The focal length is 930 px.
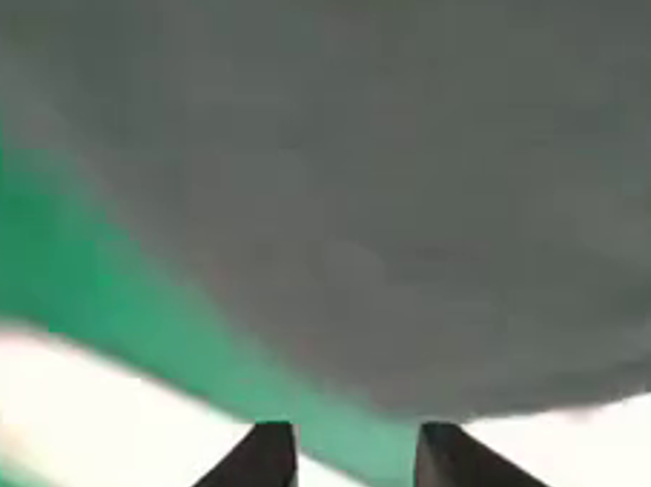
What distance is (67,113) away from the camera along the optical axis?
266 mm

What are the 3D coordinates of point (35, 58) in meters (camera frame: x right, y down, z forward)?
(-0.086, -0.054, 0.271)

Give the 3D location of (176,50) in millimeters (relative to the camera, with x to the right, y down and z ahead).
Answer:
(-41, -52, 253)

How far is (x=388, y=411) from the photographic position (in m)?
0.224

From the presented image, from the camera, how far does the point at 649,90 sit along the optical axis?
0.202 meters

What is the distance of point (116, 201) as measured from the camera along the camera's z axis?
0.259m

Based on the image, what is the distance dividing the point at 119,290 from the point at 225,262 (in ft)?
0.116

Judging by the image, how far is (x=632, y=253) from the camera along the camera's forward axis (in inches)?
7.96

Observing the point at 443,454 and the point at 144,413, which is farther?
the point at 144,413

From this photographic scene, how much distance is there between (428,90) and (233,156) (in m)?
0.054

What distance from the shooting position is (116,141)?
10.24 inches

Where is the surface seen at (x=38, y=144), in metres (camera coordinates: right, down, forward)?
(-0.085, -0.029, 0.270)

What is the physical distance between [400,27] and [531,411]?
0.310 feet

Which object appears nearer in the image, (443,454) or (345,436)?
(443,454)

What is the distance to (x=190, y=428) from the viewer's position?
0.795 ft

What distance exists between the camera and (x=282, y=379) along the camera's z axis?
23.6 centimetres

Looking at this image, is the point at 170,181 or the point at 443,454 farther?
the point at 170,181

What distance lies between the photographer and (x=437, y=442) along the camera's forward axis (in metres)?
0.099

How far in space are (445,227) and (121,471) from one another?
0.110 m

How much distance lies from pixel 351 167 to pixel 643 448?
9.2 centimetres

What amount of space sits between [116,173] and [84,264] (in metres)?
0.028
